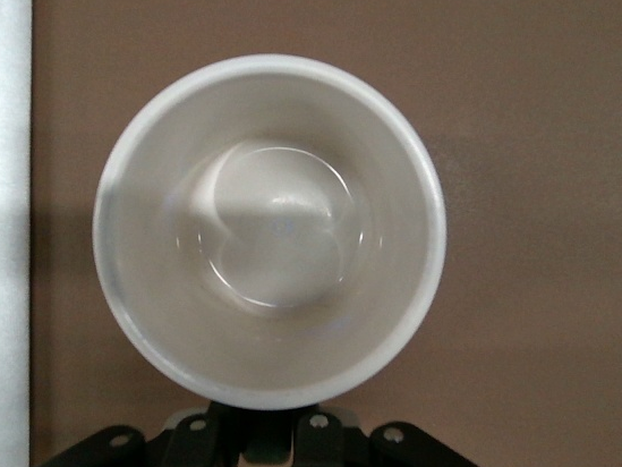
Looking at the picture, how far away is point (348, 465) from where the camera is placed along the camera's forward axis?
105mm

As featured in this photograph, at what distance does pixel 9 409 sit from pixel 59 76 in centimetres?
15.5

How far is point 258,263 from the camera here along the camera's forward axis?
0.197 m

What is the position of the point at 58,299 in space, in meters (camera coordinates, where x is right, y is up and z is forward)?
(-0.117, -0.031, 0.198)

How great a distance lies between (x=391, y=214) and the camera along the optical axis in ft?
0.535

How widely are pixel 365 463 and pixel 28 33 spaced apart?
0.717 feet

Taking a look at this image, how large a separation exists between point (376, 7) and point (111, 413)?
22.3cm

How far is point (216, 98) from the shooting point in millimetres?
131

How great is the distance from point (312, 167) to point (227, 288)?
2.59 inches

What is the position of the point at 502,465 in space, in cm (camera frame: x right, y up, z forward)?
(9.0, -10.9, 20.9)

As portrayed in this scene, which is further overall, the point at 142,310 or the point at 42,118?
the point at 42,118

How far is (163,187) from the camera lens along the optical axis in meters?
0.151

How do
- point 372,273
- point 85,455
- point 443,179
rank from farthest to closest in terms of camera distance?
point 443,179, point 372,273, point 85,455

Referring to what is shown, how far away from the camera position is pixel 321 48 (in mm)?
197

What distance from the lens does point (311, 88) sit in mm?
130

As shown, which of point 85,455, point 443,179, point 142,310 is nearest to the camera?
point 85,455

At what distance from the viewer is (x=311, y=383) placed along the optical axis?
128mm

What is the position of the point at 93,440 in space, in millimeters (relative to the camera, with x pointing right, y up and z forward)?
(-55, -52, 109)

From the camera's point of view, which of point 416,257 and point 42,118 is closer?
point 416,257

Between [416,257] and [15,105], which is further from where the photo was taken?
[15,105]

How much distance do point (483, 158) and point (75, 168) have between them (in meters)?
0.187

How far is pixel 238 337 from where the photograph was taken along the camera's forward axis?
0.163m

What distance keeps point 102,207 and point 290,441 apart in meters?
0.087
